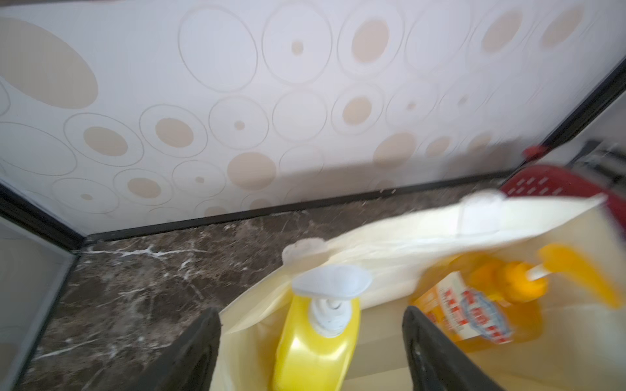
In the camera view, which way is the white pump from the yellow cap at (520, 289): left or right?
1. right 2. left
2

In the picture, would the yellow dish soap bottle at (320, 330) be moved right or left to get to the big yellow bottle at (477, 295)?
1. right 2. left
1

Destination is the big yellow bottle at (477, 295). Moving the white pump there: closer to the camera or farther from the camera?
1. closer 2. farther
2

